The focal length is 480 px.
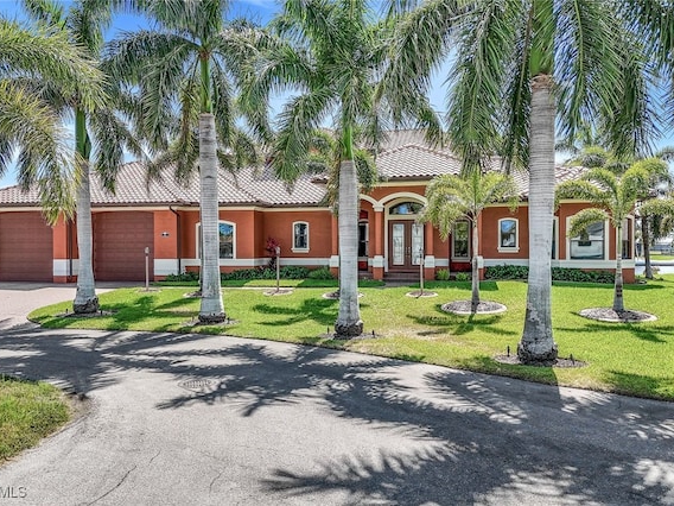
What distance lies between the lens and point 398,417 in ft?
21.3

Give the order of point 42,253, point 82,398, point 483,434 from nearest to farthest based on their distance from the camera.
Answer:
point 483,434 → point 82,398 → point 42,253

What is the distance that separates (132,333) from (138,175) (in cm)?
1654

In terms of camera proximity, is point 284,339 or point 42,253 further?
point 42,253

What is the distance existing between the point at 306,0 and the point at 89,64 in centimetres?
502

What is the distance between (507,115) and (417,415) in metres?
7.38

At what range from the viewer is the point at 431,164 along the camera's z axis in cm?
2115

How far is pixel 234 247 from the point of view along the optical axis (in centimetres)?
2368

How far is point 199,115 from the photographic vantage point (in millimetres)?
13594

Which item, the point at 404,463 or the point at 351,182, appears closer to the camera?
the point at 404,463

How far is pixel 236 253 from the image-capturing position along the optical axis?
77.6 feet

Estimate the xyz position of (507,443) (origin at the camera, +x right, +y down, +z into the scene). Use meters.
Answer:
(1.97, 2.21, 5.65)

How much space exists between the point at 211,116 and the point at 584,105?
951 cm

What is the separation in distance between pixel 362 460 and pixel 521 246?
18460 millimetres

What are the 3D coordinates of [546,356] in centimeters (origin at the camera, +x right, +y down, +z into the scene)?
(391, 194, 915)

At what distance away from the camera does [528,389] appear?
781cm

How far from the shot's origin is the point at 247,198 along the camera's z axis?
2330cm

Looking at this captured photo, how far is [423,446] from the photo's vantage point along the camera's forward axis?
5.56 metres

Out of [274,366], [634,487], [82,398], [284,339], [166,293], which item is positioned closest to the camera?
[634,487]

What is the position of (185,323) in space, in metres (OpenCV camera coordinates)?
(-4.34, 2.02, 13.73)

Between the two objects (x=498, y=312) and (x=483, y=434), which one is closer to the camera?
(x=483, y=434)

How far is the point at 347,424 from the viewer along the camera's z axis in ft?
20.4

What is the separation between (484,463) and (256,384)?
4.12 m
